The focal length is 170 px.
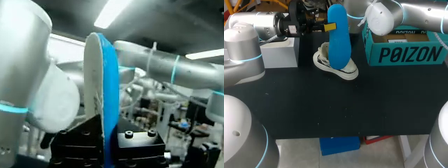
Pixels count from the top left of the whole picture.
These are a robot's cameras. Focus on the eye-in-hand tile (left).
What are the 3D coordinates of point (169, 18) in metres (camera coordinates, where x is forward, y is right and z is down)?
(3.079, 1.207, -1.329)

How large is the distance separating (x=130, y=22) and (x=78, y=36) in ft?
5.39

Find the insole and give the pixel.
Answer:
(104,85)

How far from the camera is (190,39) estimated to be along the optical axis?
377.6cm

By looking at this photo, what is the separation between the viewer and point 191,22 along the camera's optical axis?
298.1 cm

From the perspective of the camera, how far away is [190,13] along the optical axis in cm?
273.5

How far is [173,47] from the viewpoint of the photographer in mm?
4475

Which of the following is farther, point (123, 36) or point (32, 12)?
point (123, 36)

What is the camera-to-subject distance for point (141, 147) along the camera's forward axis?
0.08 meters

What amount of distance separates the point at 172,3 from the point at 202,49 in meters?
2.43

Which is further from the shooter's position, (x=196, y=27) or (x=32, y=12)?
(x=196, y=27)

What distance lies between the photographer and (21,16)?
0.419ft

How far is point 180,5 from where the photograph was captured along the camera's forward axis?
233.5cm

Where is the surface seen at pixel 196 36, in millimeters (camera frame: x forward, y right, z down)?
(3538, 2085, -1081)

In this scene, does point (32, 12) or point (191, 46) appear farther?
point (191, 46)

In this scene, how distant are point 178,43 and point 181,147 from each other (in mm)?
2958

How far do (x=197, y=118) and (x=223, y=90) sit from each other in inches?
74.40

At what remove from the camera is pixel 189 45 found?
4125 millimetres
